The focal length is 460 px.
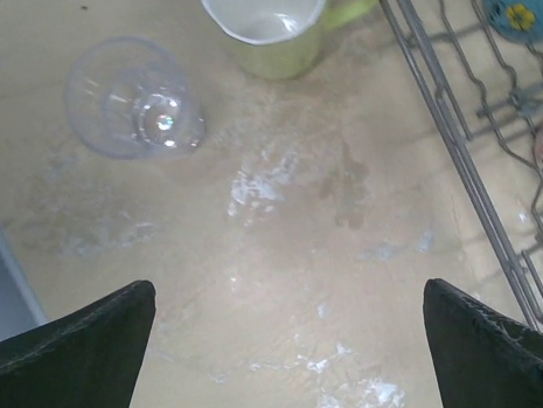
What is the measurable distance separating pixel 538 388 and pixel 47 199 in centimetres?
42.2

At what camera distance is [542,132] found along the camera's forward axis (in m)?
0.356

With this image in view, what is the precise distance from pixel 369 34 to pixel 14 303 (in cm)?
39.2

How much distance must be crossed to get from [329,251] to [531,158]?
194 millimetres

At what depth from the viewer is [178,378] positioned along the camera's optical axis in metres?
0.400

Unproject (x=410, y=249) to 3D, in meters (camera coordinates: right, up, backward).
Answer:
(0.120, -0.039, -0.384)

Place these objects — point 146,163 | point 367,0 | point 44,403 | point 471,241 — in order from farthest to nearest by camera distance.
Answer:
point 146,163
point 471,241
point 367,0
point 44,403

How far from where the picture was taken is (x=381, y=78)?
1.280 feet

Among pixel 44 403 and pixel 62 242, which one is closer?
pixel 44 403

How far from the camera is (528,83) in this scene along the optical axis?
37.6cm

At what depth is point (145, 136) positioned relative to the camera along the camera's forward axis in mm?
408

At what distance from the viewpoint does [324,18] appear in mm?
314

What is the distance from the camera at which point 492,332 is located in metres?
0.092

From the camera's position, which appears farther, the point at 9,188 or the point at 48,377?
the point at 9,188

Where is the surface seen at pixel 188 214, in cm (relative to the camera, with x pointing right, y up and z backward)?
(-7.1, -0.9, -40.3)

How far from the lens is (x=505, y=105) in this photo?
374 millimetres

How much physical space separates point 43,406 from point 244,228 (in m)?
0.309

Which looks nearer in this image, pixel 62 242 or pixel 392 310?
pixel 392 310

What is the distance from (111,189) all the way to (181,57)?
0.131 meters

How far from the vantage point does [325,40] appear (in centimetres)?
39.6

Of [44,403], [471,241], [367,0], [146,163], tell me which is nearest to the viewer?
[44,403]

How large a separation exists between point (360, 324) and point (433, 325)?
265mm

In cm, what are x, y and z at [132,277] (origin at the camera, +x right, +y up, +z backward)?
(-12.0, -6.4, -40.6)
